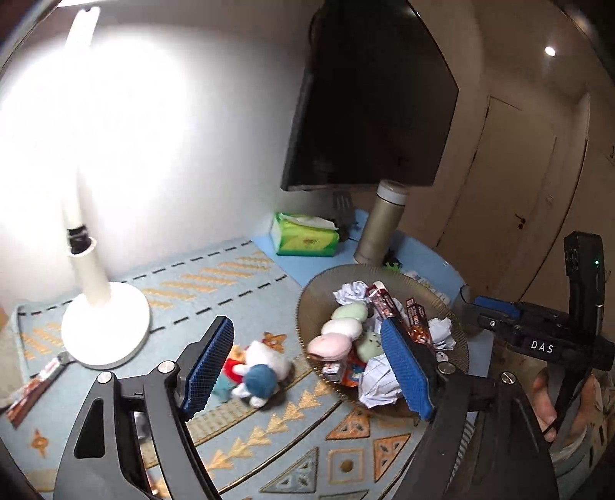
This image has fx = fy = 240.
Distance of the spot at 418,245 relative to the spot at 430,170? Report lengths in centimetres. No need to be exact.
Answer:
48 centimetres
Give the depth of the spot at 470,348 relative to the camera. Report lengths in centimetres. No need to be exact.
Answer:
37 centimetres
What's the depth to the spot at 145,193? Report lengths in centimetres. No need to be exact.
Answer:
30 centimetres
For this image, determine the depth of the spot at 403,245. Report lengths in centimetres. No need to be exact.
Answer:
55 centimetres
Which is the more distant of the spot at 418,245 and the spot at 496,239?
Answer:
the spot at 496,239
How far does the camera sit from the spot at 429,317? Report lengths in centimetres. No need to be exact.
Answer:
37 centimetres
